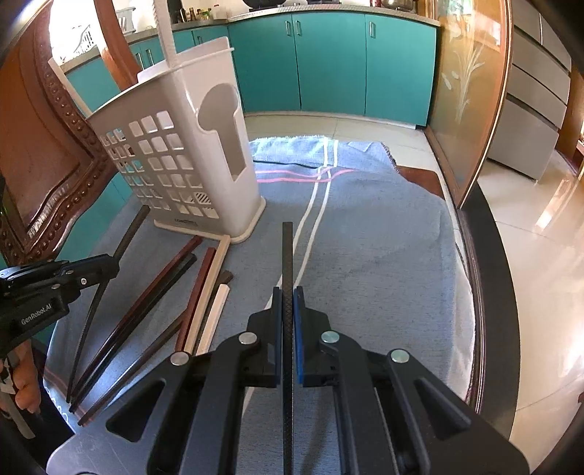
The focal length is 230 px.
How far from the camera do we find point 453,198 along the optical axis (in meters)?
0.815

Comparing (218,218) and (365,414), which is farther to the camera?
(218,218)

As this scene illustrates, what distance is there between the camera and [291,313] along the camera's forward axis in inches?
4.87

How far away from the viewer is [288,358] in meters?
0.110

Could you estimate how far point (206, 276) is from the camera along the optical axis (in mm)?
179

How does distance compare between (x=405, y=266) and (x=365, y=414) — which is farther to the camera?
(x=405, y=266)

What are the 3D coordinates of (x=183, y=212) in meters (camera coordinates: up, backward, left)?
(0.023, -0.192, 0.097)

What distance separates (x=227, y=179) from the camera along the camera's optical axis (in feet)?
0.519

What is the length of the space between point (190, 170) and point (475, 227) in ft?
3.378

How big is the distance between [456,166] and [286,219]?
40.11 inches

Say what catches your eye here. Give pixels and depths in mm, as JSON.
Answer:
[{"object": "black chopstick", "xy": [287, 252], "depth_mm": 144}, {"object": "loose chopsticks", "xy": [204, 292], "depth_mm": 168}, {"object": "blue cloth", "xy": [383, 255], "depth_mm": 165}]

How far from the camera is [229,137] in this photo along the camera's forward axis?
0.153 meters

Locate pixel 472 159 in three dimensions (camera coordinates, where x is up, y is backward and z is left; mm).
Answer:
(315, -631, -737)

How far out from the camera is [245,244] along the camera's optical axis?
198 mm

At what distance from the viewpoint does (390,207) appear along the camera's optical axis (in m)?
0.188

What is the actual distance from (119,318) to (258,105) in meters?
1.594

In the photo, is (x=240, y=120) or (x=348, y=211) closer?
(x=240, y=120)

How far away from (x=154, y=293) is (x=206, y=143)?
14.0 cm
